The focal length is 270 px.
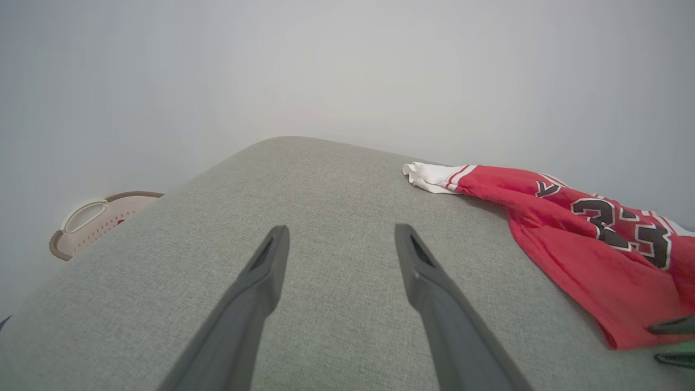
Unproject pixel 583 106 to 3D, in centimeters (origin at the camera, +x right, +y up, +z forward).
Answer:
(47.5, 16.5, 51.3)

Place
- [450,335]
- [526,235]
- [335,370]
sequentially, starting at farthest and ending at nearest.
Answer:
[526,235] → [335,370] → [450,335]

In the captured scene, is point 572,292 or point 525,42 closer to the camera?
point 572,292

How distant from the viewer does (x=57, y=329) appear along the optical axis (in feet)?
0.665

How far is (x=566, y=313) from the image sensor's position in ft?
0.753

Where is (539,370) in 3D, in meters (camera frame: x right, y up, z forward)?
(0.146, -0.137, 0.193)

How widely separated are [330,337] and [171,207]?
0.257m

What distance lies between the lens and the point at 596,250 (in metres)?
0.264

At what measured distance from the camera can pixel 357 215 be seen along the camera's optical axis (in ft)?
1.046

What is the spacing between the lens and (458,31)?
51.1 cm

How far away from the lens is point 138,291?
229 mm

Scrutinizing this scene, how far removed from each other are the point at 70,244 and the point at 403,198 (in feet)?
2.593

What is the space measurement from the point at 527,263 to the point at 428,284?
26.1cm

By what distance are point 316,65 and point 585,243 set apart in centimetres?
58.3

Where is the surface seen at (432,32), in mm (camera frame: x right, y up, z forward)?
(173, 311, 524)

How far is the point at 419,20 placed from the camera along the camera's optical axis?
20.39 inches

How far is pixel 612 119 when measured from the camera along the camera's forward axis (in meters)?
0.508

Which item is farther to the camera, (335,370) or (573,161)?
(573,161)

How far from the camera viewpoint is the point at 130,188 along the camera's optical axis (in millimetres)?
755

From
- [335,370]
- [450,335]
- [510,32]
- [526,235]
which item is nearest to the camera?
[450,335]

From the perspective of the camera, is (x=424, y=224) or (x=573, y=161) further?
(x=573, y=161)

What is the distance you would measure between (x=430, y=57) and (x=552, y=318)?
504mm

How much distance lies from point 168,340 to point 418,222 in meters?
0.260
